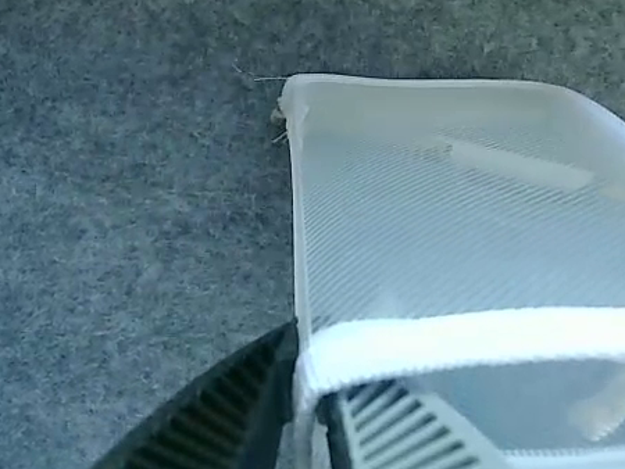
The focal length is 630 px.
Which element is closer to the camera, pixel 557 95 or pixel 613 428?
pixel 613 428

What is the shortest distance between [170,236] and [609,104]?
8.48 inches

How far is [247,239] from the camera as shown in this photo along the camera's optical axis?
291 mm

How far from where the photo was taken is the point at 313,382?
0.358 feet

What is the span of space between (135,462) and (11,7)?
0.286 metres

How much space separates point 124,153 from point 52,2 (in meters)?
0.083

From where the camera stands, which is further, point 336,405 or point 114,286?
point 114,286

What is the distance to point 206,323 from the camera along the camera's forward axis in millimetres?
286

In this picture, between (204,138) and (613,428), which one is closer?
(613,428)

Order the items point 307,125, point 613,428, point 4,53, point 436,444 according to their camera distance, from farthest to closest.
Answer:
point 4,53
point 307,125
point 613,428
point 436,444

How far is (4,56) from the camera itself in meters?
0.305

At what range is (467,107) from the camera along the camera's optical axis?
0.912 feet

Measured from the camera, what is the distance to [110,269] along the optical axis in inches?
11.42

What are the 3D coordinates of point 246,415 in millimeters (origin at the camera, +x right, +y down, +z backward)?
(-11, 31, -106)

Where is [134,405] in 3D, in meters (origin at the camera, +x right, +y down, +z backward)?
(-0.081, 0.078, -0.282)

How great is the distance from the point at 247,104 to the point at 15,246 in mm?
126

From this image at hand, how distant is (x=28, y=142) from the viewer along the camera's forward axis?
299 mm

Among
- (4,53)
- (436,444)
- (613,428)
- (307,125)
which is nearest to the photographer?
(436,444)

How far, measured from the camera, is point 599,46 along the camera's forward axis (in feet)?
0.987

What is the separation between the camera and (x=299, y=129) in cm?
27.5

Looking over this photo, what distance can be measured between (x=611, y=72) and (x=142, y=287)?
0.243m

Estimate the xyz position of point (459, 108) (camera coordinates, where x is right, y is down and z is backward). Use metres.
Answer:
(0.065, -0.055, -0.276)
